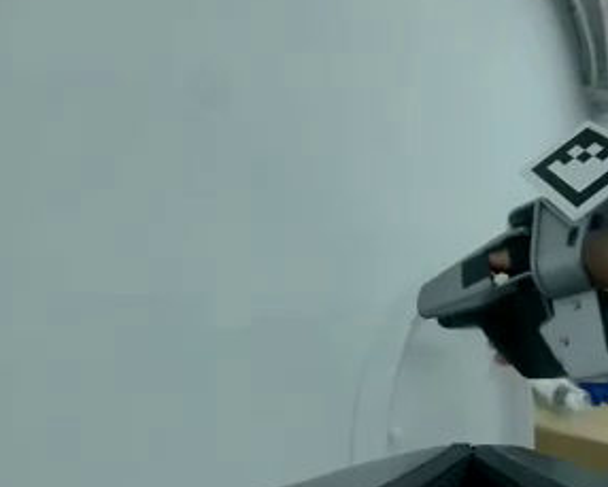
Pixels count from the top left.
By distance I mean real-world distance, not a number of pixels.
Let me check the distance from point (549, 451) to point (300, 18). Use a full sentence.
The segment joining point (549, 451) and point (300, 18) has a length of 881 millimeters.
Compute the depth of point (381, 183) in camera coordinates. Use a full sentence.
The z-distance from the camera to point (381, 183) is 668 millimeters.
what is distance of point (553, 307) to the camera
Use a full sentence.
In this image, the depth of point (553, 307) is roughly 144 millimeters.
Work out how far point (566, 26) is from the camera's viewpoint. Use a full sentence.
The z-distance from the camera to point (566, 26) is 1564 millimeters.
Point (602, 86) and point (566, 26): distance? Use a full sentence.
The direct distance between point (602, 86) and point (566, 26) works out to 1109 millimeters.
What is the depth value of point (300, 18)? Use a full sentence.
Relative to the camera, point (300, 18) sits at a depth of 511 millimeters.
